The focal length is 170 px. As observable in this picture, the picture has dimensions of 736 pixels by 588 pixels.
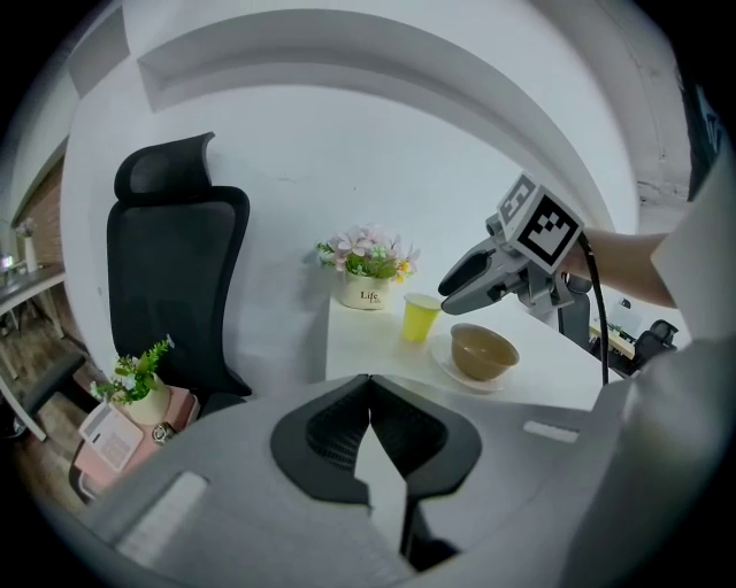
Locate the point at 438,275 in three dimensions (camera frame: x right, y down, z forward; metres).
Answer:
(0.232, -0.057, 0.545)

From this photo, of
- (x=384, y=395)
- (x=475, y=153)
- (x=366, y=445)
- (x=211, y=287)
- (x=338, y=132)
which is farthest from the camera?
(x=475, y=153)

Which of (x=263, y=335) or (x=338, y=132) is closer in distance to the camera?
(x=338, y=132)

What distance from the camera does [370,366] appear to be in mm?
237

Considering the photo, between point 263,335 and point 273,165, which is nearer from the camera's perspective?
point 273,165

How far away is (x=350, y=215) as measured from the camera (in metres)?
0.44

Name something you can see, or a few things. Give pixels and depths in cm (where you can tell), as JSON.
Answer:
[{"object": "black high-backed office chair", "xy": [173, 276]}, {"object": "white saucer", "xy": [457, 373], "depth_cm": 23.3}]

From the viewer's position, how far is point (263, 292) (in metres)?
0.46

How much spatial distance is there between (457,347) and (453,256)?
38.5 cm

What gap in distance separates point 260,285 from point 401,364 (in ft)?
1.43

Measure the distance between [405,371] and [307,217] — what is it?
0.42 meters

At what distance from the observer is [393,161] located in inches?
15.78

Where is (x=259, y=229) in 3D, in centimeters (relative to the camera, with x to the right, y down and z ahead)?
(-29.0, -16.9, 40.4)

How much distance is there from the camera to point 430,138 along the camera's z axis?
38.6 cm

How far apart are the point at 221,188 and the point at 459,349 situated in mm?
573

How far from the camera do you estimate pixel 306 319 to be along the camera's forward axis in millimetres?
514

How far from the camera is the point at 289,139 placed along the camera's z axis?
336 mm

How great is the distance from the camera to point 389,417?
83 millimetres
